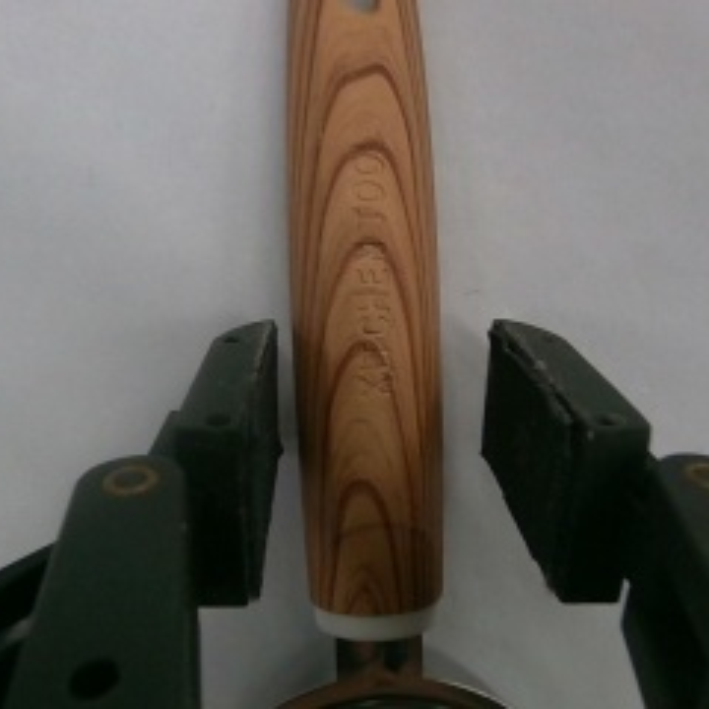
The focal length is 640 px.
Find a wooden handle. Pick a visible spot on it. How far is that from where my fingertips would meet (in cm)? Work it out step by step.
Where the fingertips would meet: pixel (398, 391), depth ≈ 11.2 cm
Wooden handle: pixel (358, 140), depth ≈ 9.4 cm
Forward = object depth - fingertip depth = 9.4 - 11.2 = -1.8 cm
Right of the fingertips ≈ -0.7 cm
Down from the fingertips ≈ -3.8 cm
Total distance = √(forward² + right² + down²) = √((-1.8)² + (-0.7)² + (-3.8)²) = 4.3 cm
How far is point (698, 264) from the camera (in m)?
0.114
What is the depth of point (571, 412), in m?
0.072
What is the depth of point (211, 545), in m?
0.071
